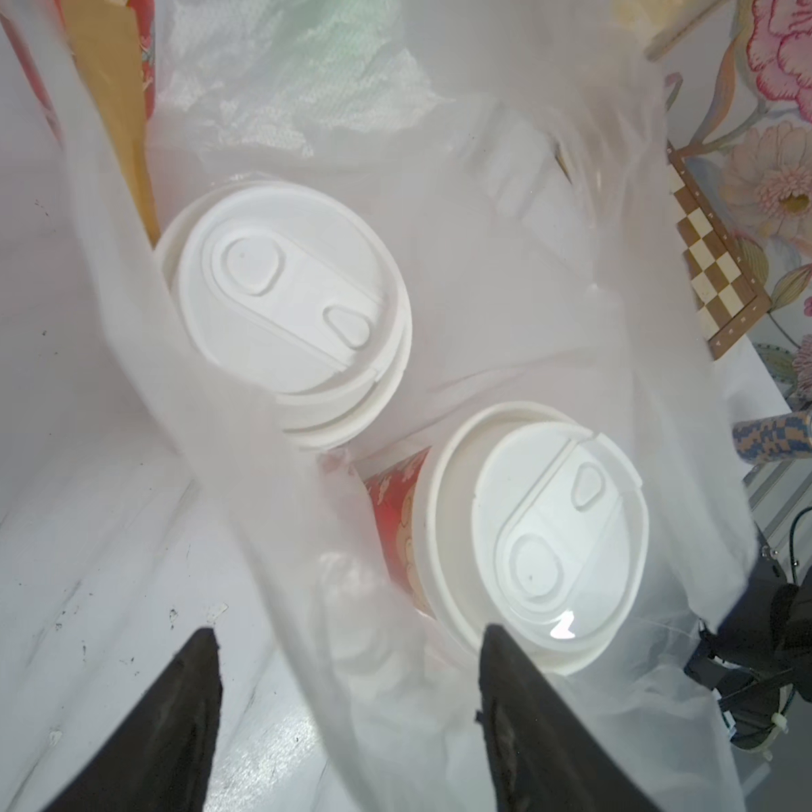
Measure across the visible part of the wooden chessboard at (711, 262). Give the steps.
Physical size ≈ 16.9 cm
Edge pixels: (670, 173), (744, 333)
Size in the image = √((744 - 670)² + (333 - 173)²) = 176 px
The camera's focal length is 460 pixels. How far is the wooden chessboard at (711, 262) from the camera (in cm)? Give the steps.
Depth = focal length · physical size / size in the image = 460 · 16.9 / 176 = 44.2 cm
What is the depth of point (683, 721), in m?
0.36
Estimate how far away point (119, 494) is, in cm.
27.4
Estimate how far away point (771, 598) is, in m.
0.33
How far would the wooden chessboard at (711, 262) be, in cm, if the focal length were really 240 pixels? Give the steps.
Depth = focal length · physical size / size in the image = 240 · 16.9 / 176 = 23.0 cm
